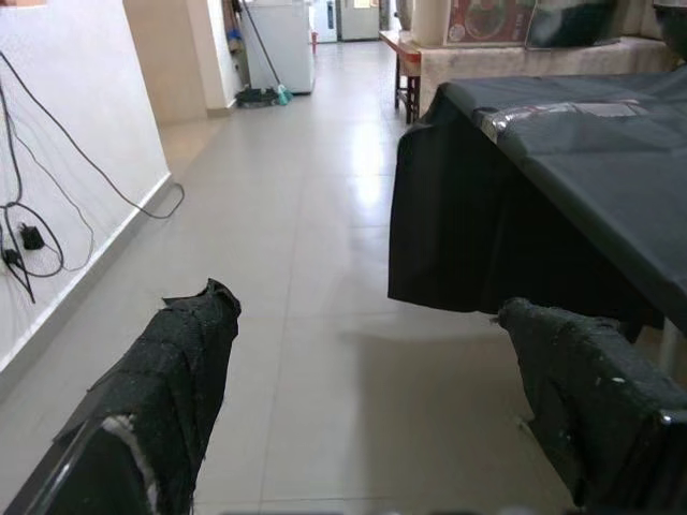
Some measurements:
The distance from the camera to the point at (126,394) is 6.2 cm.
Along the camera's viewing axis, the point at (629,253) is 27.5 cm out.
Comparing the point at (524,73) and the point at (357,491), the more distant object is the point at (524,73).
